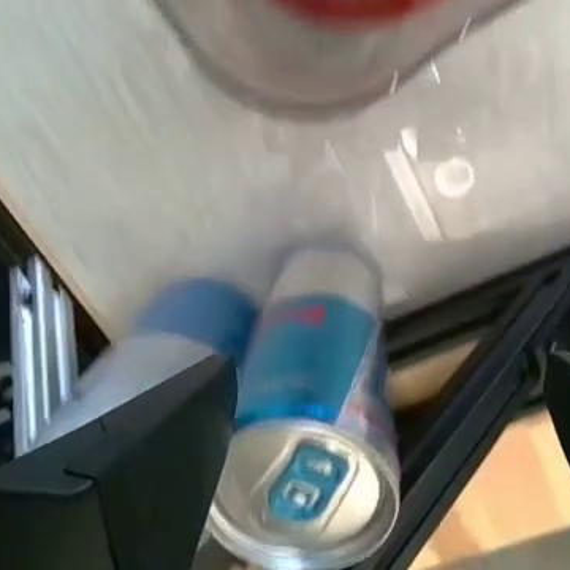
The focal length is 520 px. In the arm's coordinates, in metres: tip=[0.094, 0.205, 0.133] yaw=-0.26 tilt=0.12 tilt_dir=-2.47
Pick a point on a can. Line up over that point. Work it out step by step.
Can: at (192, 326)
Where the gripper would land: (394, 190)
Error right in the picture ≈ -0.082 m
Error up in the picture ≈ -0.045 m
Picture right, in the arm's axes = (cos(yaw), sin(yaw)) = (cos(-0.26), sin(-0.26)) = (0.966, -0.257)
Picture up, in the arm's axes = (-sin(yaw), cos(yaw)) = (0.257, 0.966)
Move = error right * picture right + error up * picture up = -0.082 * (0.966, -0.257) + (-0.045) * (0.257, 0.966) = (-0.091, -0.022) m
New position = tip + move = (0.094, 0.205) + (-0.091, -0.022) = (0.003, 0.183) m
Length of the move = sqrt((-0.091)^2 + (-0.022)^2) = 0.094 m
Lined up already (within 0.02 m)? 0.094 >= 0.02, so no
